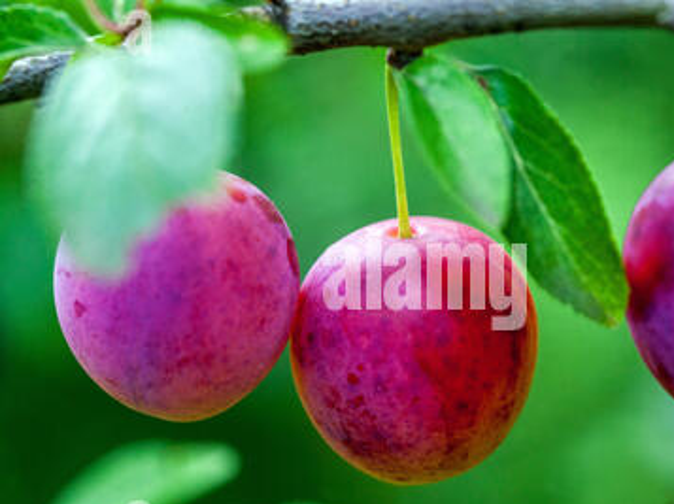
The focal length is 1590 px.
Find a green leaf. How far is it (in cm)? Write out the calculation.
Location: (556, 202)
Endpoints: (499, 68), (606, 323)
Size in the image = sqrt((606 - 499)**2 + (323 - 68)**2) = 277 px
Actual size ~ 3.9 cm
Distance from the camera = focal length * actual size / size in the image = 1590 * 3.9 / 277 = 22.4 cm
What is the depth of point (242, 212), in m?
0.22
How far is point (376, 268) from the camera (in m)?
0.23
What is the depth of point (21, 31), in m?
0.20
